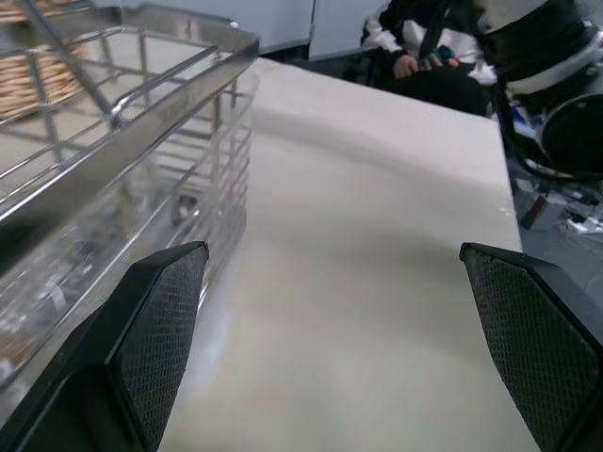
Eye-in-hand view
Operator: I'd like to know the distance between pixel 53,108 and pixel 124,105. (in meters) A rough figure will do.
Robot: 0.10m
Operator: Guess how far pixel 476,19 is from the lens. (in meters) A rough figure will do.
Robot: 0.25m
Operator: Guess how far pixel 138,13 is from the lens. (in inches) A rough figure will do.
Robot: 8in
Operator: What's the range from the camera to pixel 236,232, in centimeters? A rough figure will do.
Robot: 26cm
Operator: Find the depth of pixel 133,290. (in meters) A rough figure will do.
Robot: 0.07m
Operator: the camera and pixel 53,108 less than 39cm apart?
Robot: Yes
